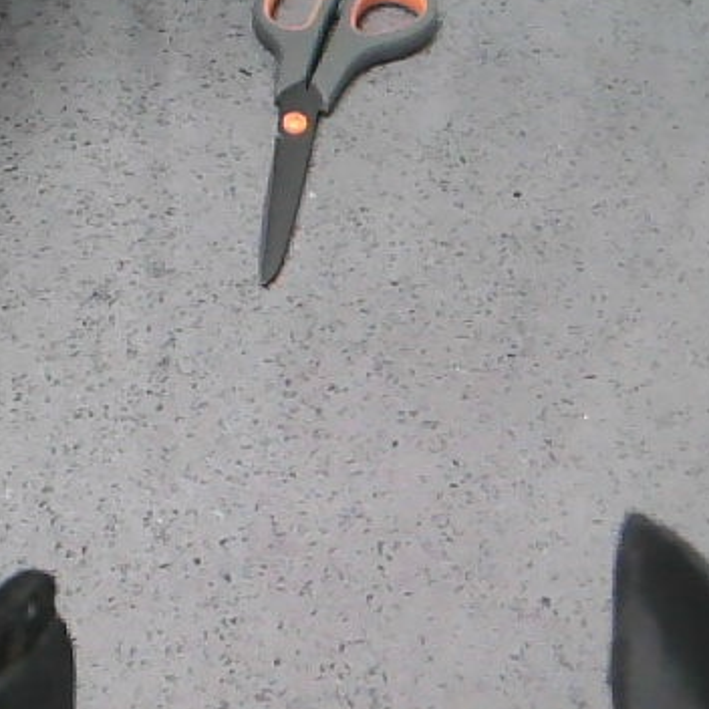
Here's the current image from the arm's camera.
How far would my fingertips travel in a straight line to get to the scissors at (323, 53)? Tell me briefly. -> Something like 352 mm.
